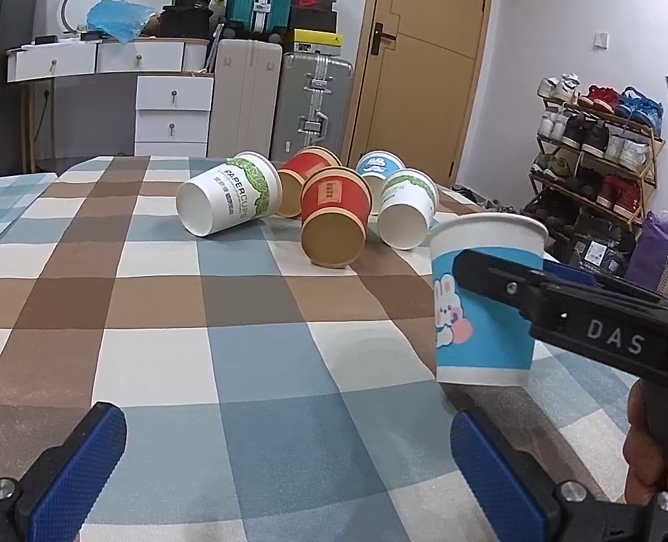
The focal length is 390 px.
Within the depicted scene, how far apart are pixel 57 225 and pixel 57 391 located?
0.232 m

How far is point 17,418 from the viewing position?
0.131 metres

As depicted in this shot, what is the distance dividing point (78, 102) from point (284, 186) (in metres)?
2.006

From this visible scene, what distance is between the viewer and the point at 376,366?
0.758ft

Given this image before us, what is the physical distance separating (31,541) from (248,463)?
0.116 metres

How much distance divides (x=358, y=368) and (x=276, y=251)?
6.11 inches

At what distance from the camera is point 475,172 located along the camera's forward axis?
272.0 cm

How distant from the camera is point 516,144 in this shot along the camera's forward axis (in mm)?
2319

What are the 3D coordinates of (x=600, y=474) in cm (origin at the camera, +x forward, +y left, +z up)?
(17.3, -16.9, -11.9)

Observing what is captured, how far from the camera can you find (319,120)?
70.42 inches

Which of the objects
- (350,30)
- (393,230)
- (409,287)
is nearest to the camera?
(409,287)

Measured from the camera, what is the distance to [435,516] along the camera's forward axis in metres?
0.144

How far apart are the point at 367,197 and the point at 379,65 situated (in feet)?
7.471

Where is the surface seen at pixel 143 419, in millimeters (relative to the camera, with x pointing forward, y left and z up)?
(158, 89, -70)

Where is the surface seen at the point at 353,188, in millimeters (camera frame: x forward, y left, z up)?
(351, -19, 75)

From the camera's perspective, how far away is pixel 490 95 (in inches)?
98.07

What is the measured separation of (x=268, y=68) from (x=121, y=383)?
5.737 ft

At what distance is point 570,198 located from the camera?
5.717 ft

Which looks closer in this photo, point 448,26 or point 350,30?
point 350,30

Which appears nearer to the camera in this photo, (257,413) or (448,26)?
(257,413)

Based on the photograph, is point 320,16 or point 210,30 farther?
point 320,16

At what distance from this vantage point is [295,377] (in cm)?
20.9

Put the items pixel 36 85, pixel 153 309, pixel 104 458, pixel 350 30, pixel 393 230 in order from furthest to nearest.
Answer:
pixel 350 30
pixel 36 85
pixel 393 230
pixel 153 309
pixel 104 458
